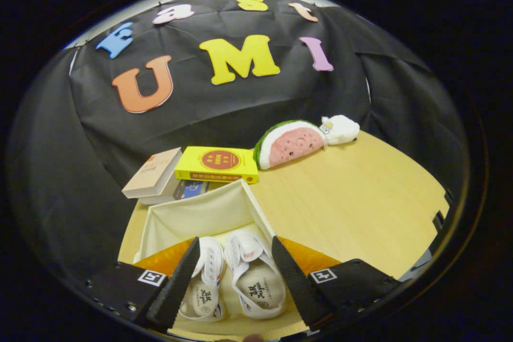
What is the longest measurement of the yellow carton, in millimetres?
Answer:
259
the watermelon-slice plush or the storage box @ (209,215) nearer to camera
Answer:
storage box
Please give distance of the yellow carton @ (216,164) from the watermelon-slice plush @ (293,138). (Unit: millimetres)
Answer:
276
